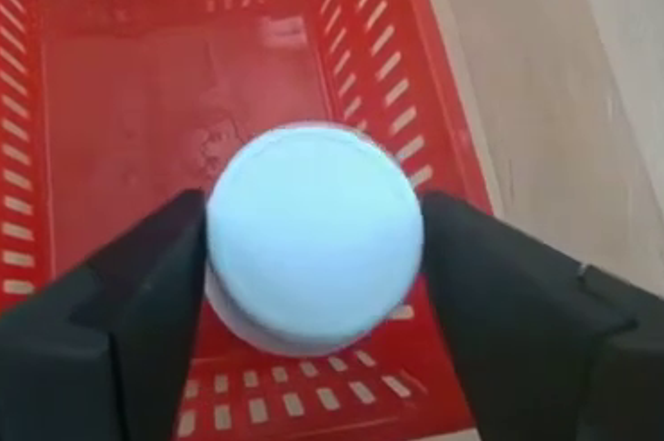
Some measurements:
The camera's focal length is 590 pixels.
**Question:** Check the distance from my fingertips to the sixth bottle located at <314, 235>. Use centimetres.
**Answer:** Distance is 1.9cm.

